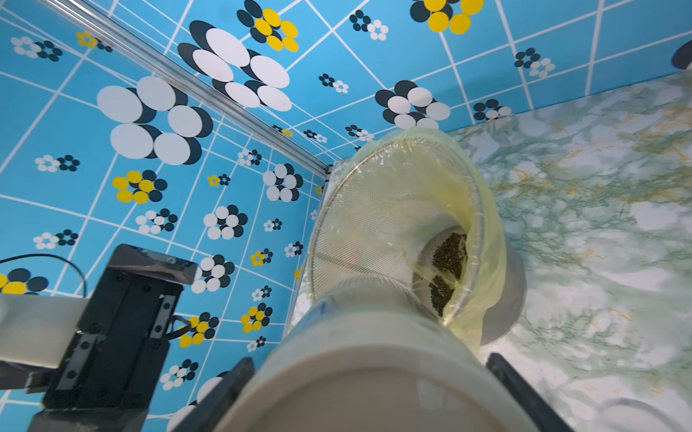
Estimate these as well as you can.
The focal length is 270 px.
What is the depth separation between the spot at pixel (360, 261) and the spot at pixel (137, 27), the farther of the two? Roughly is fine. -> 16 cm.
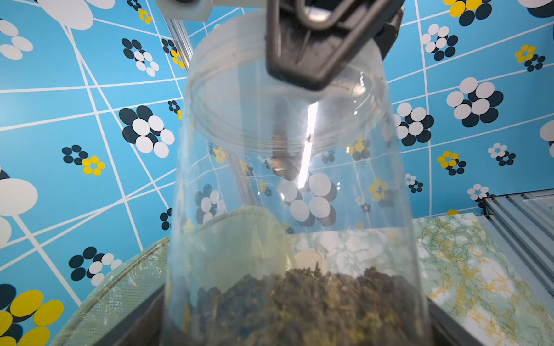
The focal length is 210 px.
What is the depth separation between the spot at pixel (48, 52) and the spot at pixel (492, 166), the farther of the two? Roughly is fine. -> 11 cm.
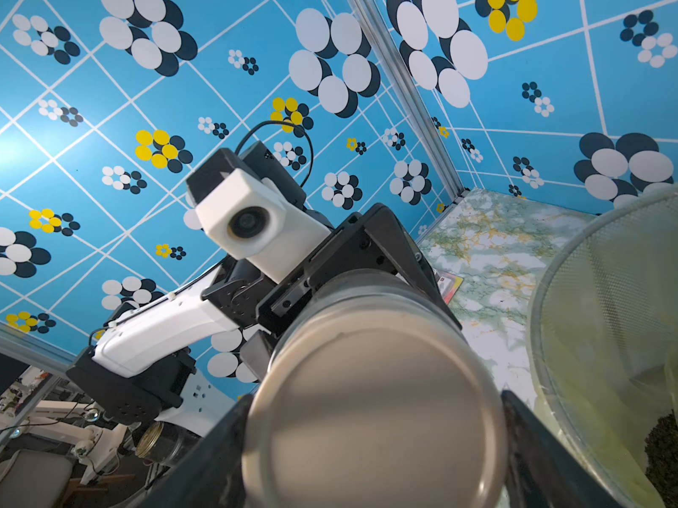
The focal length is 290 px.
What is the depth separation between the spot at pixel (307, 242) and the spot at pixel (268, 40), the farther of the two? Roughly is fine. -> 46 cm.
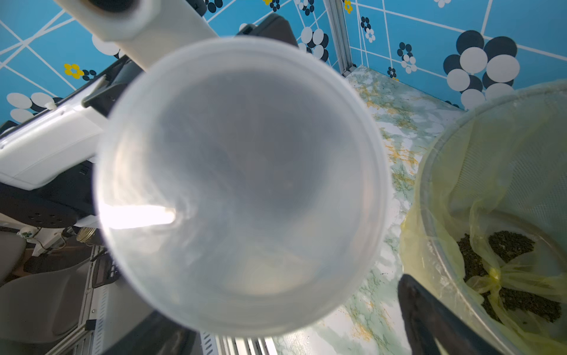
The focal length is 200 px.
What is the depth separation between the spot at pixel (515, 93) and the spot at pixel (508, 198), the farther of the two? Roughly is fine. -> 10 cm.
